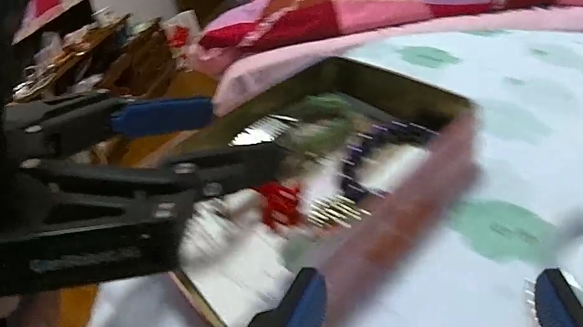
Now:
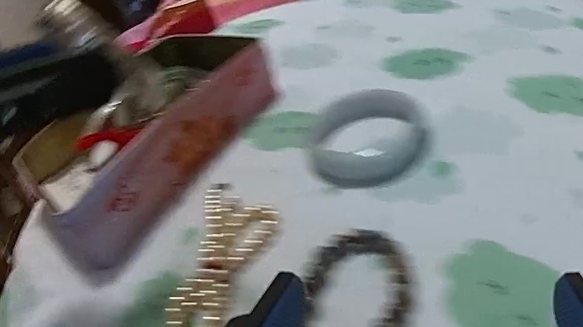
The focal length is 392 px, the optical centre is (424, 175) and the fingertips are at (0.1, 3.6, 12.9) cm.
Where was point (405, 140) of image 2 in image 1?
out of view
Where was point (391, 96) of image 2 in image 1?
out of view
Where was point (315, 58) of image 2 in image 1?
[516, 126]
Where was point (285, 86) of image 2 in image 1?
[491, 163]
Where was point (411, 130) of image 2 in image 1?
out of view
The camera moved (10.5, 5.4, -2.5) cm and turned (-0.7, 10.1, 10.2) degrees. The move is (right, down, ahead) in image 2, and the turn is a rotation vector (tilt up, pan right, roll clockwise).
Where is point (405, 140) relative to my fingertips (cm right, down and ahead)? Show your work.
In image 1: out of view, so can't triangulate
Estimated depth ≈ 20.6 cm
Right of the camera = (x − centre x) × depth ÷ focal length = (405 − 424) × 20.6 ÷ 392 = -1.0 cm
Down from the camera = (y − centre y) × depth ÷ focal length = (140 − 175) × 20.6 ÷ 392 = -1.8 cm
From the fingertips = (right, down, depth) − fingertips = (-1.0, -1.8, 20.6) − (0.1, 3.6, 12.9) = (-1.1, -5.4, 7.7) cm
Is that point where the fingertips would close? no
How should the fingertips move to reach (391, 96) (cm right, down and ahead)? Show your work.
In image 1: out of view, so can't triangulate
Estimated depth ≈ 24.2 cm
Right of the camera = (x − centre x) × depth ÷ focal length = (391 − 424) × 24.2 ÷ 392 = -2.0 cm
Down from the camera = (y − centre y) × depth ÷ focal length = (96 − 175) × 24.2 ÷ 392 = -4.9 cm
From the fingertips = (right, down, depth) − fingertips = (-2.0, -4.9, 24.2) − (0.1, 3.6, 12.9) = (-2.1, -8.5, 11.3) cm
Is that point where the fingertips would close? no
